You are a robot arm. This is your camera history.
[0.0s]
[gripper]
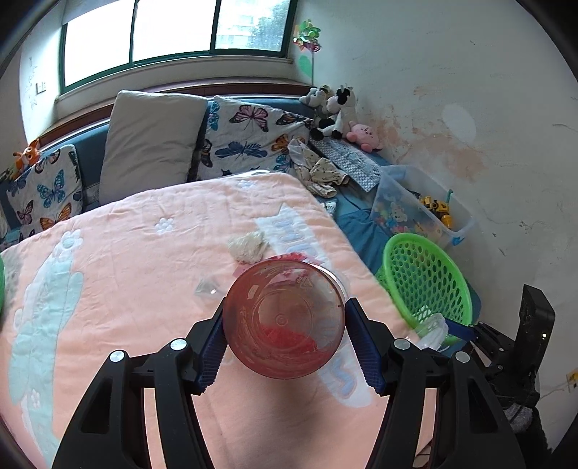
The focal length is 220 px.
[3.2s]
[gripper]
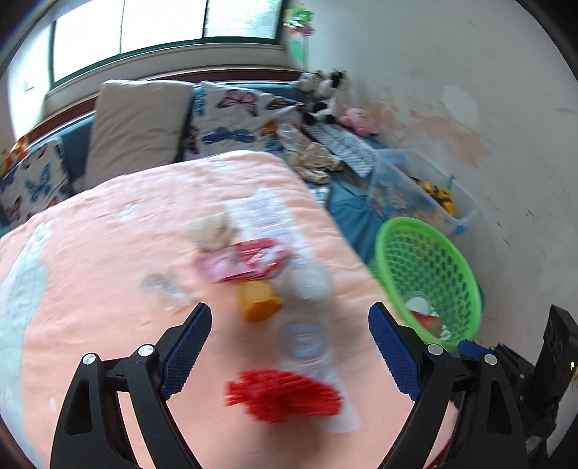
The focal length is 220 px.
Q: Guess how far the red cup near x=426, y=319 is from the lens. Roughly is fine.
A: 30 cm
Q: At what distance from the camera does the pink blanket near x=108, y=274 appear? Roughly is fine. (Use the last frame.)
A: 24 cm
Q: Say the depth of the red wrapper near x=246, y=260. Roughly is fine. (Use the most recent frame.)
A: 26 cm
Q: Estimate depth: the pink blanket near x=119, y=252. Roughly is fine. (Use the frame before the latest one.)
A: 32 cm
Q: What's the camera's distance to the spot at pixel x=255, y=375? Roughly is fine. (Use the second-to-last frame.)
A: 24 cm
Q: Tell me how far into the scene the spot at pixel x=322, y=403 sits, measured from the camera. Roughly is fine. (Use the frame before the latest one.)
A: 23 cm
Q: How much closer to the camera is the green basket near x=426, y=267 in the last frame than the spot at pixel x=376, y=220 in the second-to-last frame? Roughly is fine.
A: 52 cm
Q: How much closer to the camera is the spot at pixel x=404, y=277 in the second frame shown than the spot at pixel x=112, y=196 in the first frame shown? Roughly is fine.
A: 32 cm
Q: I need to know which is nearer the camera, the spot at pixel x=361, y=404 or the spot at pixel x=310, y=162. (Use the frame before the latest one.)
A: The spot at pixel x=361, y=404
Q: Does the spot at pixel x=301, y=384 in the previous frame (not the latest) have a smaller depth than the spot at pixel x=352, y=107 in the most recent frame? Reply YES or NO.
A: YES
